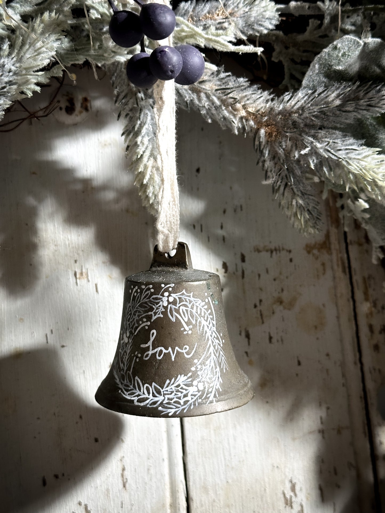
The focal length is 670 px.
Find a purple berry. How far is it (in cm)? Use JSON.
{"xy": [190, 65], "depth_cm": 26.3}
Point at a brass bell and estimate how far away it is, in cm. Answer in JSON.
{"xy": [173, 345], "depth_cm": 27.9}
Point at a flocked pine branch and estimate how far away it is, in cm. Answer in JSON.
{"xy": [139, 135], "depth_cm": 29.7}
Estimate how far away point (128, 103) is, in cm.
30.3
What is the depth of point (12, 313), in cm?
33.2
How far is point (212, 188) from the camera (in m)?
0.359
